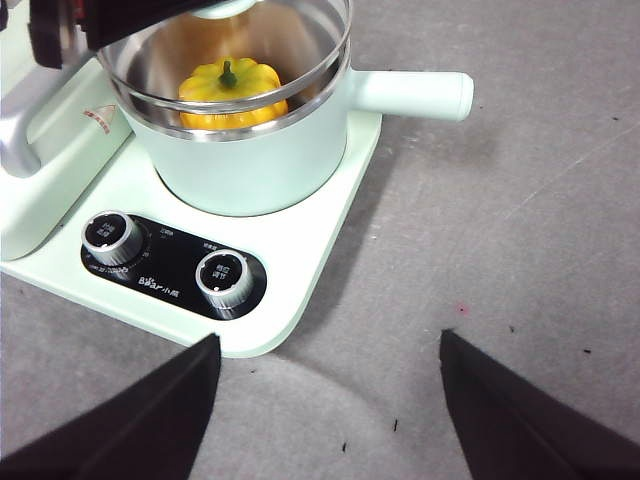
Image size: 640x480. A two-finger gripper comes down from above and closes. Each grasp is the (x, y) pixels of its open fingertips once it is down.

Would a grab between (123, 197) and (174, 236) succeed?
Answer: No

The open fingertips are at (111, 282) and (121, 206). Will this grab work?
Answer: No

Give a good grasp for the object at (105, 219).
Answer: [[102, 206], [135, 282]]

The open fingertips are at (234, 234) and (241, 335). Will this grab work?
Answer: No

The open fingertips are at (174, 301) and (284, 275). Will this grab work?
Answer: Yes

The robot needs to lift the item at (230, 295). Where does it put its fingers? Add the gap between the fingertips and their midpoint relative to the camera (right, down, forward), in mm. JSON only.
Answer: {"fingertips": [[190, 295], [268, 272]], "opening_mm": 52, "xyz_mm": [-64, 29, 295]}

